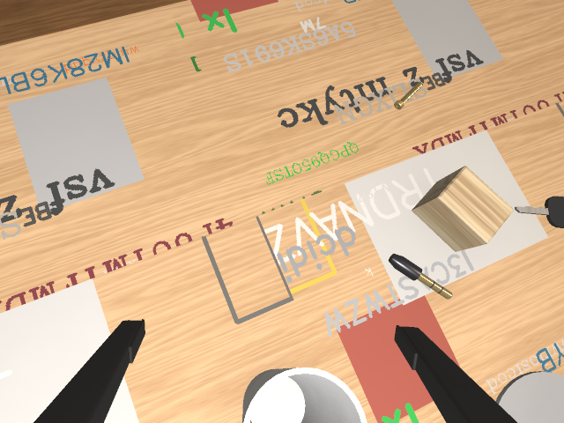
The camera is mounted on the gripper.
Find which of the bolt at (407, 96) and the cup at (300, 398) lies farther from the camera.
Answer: The bolt.
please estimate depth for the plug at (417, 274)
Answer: 312 mm.
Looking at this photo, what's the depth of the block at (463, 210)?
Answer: 302 mm.
